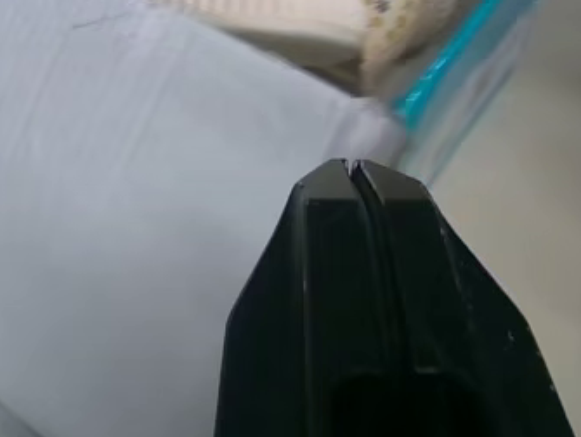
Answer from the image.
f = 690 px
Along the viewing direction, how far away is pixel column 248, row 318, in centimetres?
Roughly 6.8 centimetres from the viewpoint.
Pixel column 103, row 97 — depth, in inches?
Pixel column 103, row 97 sits about 6.3 inches away.
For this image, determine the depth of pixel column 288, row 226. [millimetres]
Looks like 75 millimetres.
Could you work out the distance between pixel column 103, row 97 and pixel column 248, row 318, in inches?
~4.2 inches
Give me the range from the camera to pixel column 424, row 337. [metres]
About 0.062 metres from the camera.
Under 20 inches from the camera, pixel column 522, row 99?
Yes.
